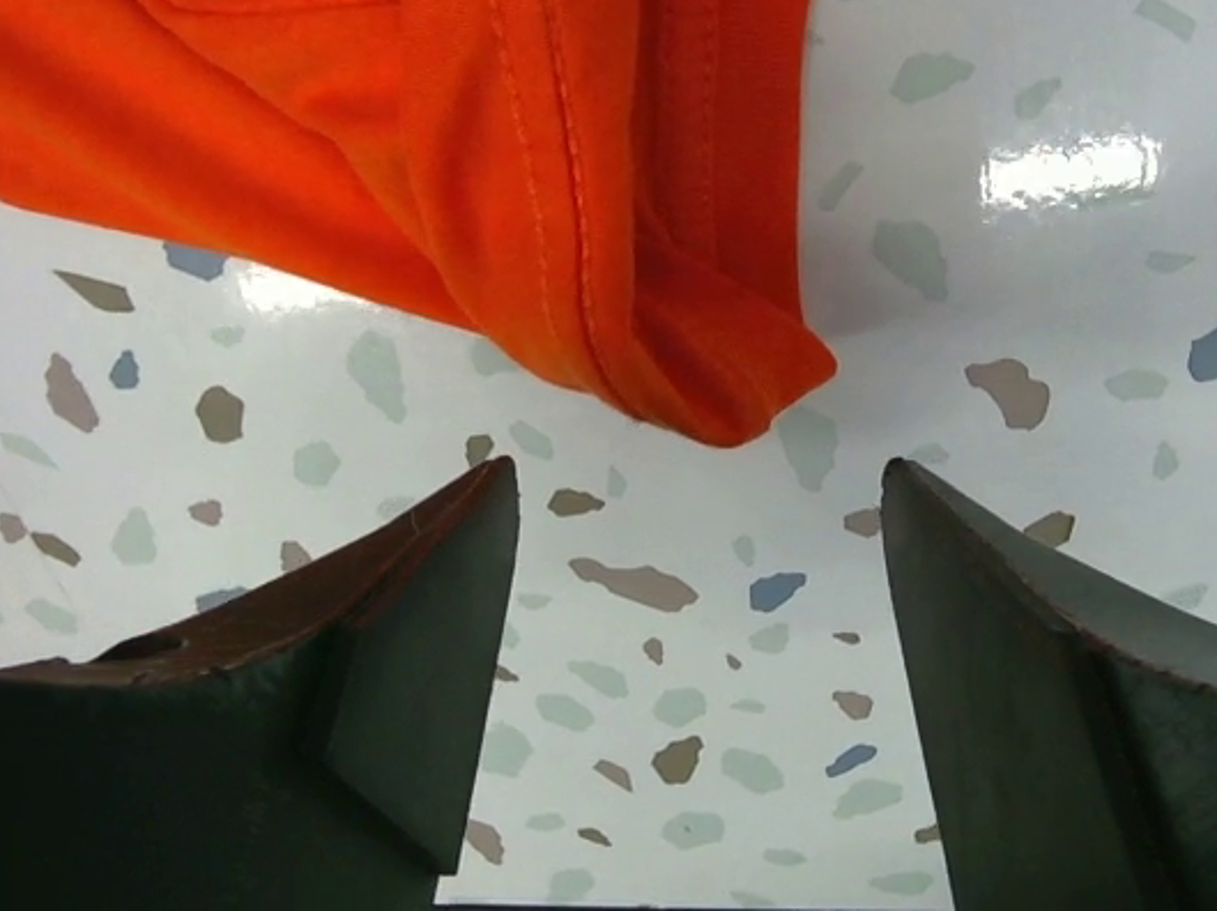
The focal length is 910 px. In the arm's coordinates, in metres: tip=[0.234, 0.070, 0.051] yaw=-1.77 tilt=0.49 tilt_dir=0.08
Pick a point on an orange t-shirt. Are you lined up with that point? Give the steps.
Orange t-shirt: at (389, 54)
Spot straight below the gripper: (710, 441)
Offset right in the picture ≈ -0.053 m
Offset up in the picture ≈ 0.065 m
Picture right, in the arm's axes = (cos(yaw), sin(yaw)) = (cos(-1.77), sin(-1.77)) = (-0.198, -0.980)
Picture up, in the arm's axes = (-sin(yaw), cos(yaw)) = (0.980, -0.198)
Move = offset right × picture right + offset up × picture up = -0.053 × (-0.198, -0.980) + 0.065 × (0.980, -0.198) = (0.074, 0.039) m
Goal = tip + move = (0.234, 0.070) + (0.074, 0.039) = (0.308, 0.109) m
Distance to move = √(0.074² + 0.039²) = 0.084 m
Lined up (within 0.02 m)? 0.084 ≥ 0.02, so no
